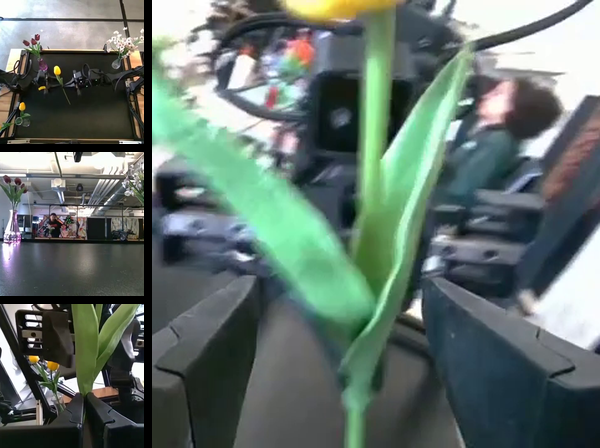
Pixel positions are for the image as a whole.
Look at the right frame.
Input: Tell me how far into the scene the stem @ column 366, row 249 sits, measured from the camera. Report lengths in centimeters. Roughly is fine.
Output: 12 centimeters
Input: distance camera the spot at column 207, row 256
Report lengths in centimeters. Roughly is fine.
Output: 20 centimeters
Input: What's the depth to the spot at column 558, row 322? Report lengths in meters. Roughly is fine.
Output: 3.03 meters
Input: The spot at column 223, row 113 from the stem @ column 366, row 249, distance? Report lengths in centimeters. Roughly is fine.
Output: 175 centimeters
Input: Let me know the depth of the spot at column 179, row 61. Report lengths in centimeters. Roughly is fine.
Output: 47 centimeters
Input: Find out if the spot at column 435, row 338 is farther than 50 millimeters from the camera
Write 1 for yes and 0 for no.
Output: 1
